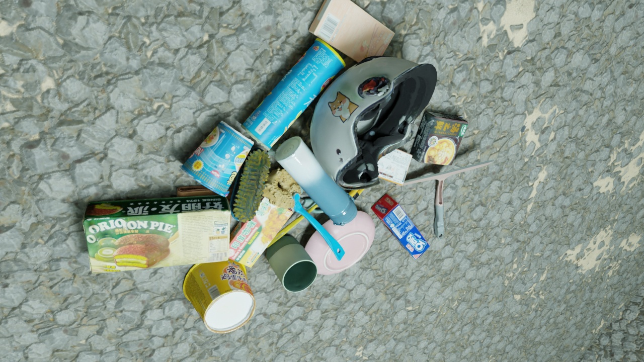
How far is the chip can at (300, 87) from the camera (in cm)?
83.8
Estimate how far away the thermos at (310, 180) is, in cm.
92.7
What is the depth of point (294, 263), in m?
0.966
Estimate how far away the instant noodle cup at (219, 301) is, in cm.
95.6
